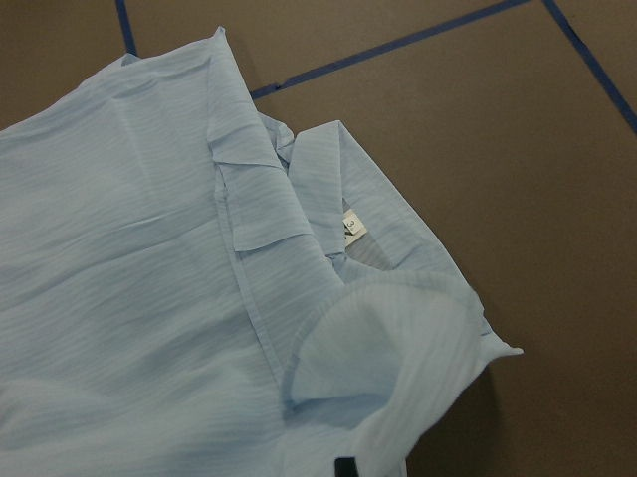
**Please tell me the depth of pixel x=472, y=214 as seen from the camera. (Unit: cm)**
36.7 cm

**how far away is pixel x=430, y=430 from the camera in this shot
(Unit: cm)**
31.7 cm

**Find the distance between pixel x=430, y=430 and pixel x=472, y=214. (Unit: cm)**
16.6 cm

